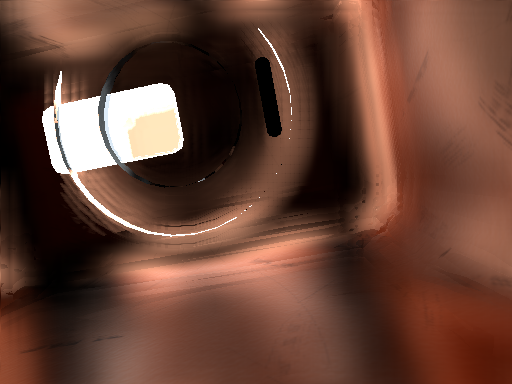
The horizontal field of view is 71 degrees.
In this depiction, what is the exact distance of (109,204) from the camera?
64mm

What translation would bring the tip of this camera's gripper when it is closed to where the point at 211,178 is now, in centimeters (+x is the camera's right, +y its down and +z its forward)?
(-0.4, -0.3, -9.7)

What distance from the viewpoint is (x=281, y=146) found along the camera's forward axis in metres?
0.061

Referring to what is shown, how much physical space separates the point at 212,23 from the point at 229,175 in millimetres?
25

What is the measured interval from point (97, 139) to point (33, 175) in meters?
0.014

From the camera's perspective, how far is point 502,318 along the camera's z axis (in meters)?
0.022

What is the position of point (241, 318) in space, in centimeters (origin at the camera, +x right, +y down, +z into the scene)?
(-0.1, 1.2, 3.3)

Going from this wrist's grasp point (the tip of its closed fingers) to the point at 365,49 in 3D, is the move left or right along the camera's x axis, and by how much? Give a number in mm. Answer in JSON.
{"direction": "right", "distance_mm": 20}

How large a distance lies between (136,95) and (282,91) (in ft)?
0.082

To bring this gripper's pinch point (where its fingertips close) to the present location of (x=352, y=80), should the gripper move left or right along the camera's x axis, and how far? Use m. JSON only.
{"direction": "right", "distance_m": 0.019}

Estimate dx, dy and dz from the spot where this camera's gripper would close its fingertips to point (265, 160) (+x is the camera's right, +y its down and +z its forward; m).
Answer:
(0.005, -0.006, -0.098)

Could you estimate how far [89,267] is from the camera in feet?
0.204

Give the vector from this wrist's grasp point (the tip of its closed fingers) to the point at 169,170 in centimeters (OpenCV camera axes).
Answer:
(-1.1, -0.5, -9.6)

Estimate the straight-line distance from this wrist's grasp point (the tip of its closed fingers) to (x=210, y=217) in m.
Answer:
0.097

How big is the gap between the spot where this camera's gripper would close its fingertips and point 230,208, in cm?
9.7

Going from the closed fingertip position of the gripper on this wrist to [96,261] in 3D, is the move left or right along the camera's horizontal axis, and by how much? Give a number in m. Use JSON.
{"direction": "left", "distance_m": 0.024}

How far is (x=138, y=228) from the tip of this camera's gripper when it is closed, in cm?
9.8
